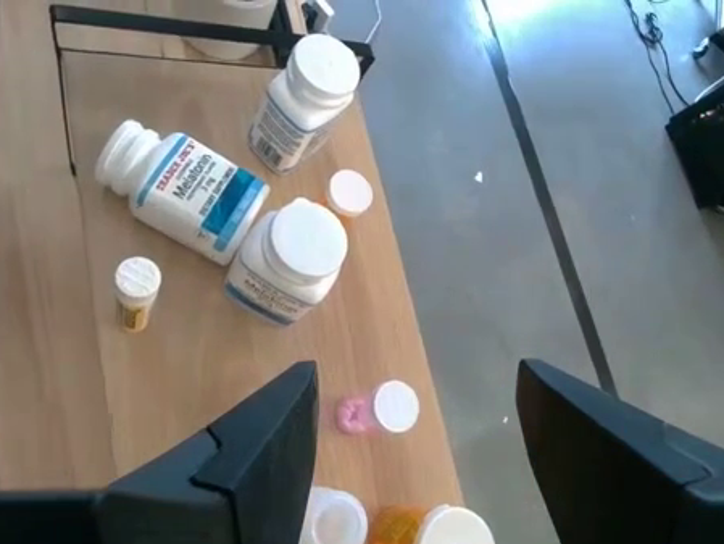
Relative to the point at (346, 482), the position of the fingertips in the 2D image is higher.
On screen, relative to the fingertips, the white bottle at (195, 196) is higher.
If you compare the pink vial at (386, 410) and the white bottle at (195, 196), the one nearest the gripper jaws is the pink vial.
